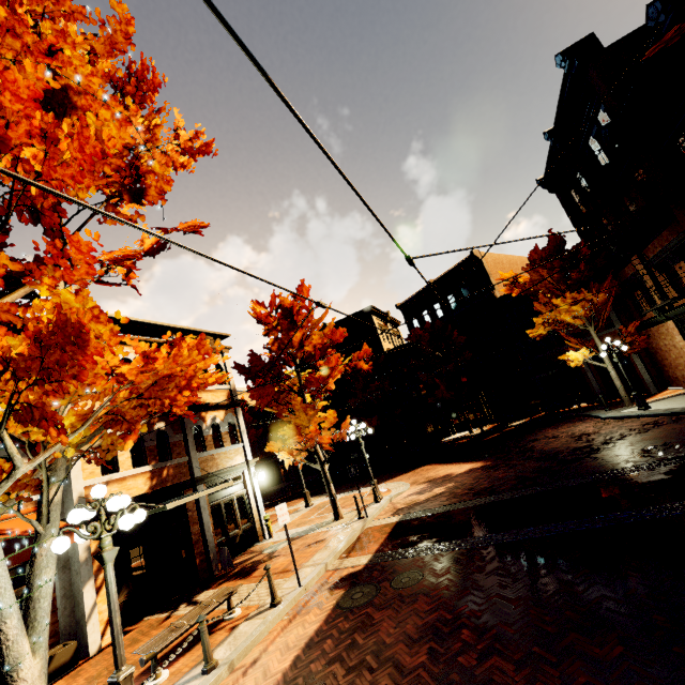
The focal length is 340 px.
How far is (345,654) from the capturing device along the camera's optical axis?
18.6 feet

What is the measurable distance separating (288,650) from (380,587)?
7.34ft

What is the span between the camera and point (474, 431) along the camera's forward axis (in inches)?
1126

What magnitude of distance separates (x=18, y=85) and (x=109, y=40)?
620 cm

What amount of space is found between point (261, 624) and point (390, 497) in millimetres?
8817

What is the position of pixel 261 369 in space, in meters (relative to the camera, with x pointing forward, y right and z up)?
(13.91, -3.28, -1.11)

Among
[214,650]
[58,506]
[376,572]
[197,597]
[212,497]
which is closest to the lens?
[58,506]

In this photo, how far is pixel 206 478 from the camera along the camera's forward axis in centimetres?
1352

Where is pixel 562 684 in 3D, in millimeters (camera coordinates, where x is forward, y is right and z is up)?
(3902, 2506, -3896)

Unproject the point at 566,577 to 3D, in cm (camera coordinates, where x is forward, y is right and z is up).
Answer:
(580, 380, -398)

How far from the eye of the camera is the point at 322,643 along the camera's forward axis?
618 centimetres

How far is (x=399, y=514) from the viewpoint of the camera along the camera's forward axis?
12.6 m

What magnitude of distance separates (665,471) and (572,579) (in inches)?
214

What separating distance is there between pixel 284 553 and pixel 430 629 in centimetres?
776

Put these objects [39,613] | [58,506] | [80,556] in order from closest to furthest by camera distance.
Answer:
[39,613] < [58,506] < [80,556]

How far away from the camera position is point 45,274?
5.85 m

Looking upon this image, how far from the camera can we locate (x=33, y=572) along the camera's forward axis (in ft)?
18.1

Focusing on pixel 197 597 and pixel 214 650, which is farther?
pixel 197 597

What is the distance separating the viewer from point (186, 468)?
43.1 ft

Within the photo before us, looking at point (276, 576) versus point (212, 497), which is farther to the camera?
point (212, 497)

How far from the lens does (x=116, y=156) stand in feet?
36.3

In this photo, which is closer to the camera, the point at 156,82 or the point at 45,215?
the point at 45,215

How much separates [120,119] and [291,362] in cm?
1002
